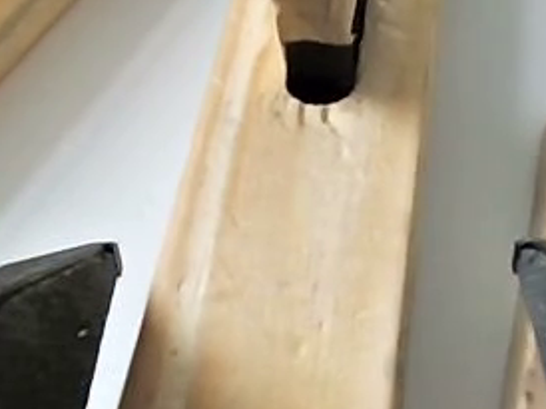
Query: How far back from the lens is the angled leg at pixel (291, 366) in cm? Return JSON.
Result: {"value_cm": 8.4}
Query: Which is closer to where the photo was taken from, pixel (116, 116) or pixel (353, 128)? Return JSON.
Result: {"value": "pixel (353, 128)"}
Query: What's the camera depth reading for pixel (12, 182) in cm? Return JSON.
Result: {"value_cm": 12.8}
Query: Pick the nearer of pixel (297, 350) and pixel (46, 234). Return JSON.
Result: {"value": "pixel (297, 350)"}
